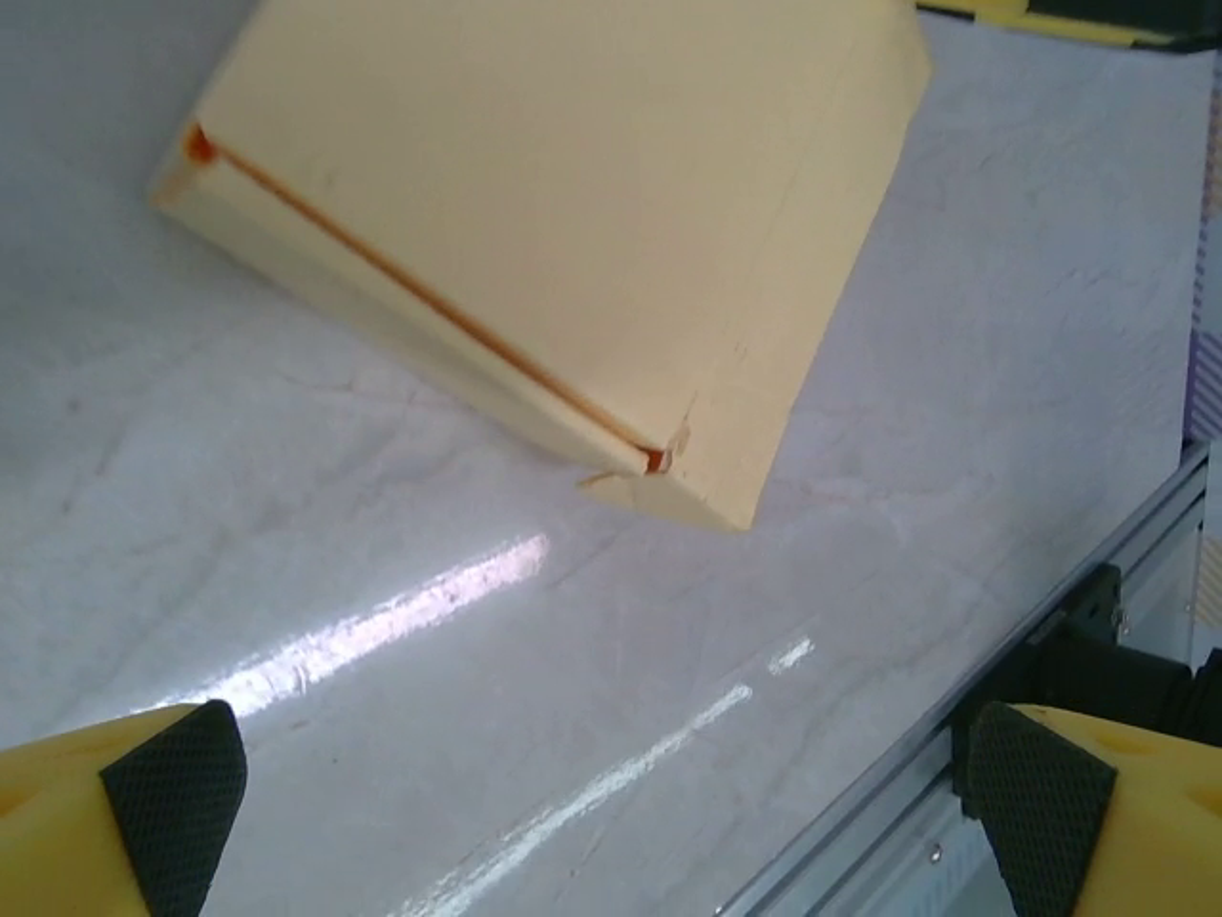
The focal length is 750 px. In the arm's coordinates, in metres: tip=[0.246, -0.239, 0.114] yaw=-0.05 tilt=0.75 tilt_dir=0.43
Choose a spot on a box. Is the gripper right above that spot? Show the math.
Box: at (556, 191)
Going straight down, the gripper lands at: (327, 577)
Gap right in the image: about 0.028 m
Gap up in the image: about 0.078 m
Image right, in the arm's axes = (cos(yaw), sin(yaw)) = (cos(-0.05), sin(-0.05)) = (0.999, -0.050)
Image up, in the arm's axes = (-sin(yaw), cos(yaw)) = (0.050, 0.999)
Move = gap right * image right + gap up * image up = 0.028 * (0.999, -0.050) + 0.078 * (0.050, 0.999) = (0.032, 0.077) m
New position = tip + move = (0.246, -0.239) + (0.032, 0.077) = (0.278, -0.162) m
Length of the move = sqrt(0.032^2 + 0.077^2) = 0.083 m
Lined up (within 0.02 m)? 0.083 >= 0.02, so no
